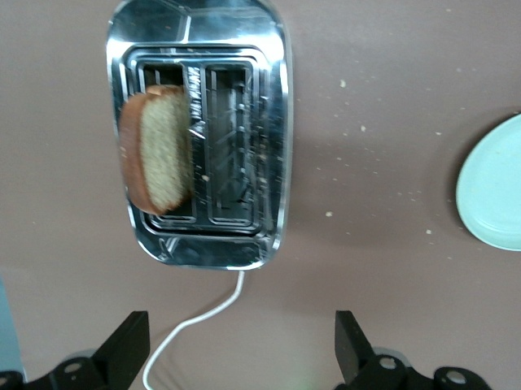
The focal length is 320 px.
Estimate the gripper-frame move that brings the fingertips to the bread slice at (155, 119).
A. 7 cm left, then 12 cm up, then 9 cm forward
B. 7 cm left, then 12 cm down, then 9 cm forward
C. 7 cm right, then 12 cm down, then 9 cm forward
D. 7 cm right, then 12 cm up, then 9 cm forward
A
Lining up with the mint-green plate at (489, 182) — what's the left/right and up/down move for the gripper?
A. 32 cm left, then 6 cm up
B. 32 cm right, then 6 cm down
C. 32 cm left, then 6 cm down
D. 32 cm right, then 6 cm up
D
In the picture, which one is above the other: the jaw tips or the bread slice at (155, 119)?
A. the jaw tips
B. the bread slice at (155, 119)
B
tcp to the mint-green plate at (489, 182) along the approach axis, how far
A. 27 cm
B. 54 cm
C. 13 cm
A
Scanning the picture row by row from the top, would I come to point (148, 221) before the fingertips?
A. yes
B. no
A
